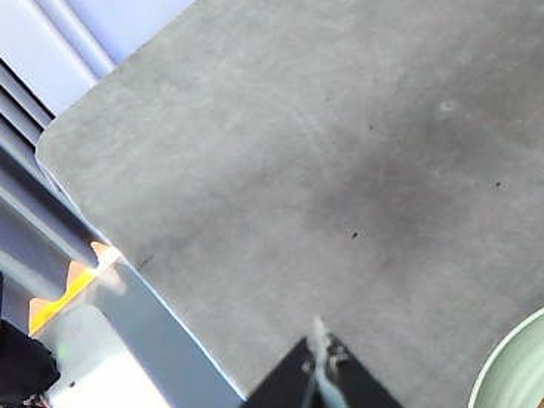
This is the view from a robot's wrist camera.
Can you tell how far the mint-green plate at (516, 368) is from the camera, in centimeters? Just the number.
40.8
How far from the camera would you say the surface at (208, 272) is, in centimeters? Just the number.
59.1
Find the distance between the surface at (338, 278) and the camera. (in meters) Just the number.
0.523
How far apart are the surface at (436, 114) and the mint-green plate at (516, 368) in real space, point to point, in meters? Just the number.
0.255
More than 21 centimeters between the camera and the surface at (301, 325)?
Yep.
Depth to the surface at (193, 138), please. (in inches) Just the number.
28.4
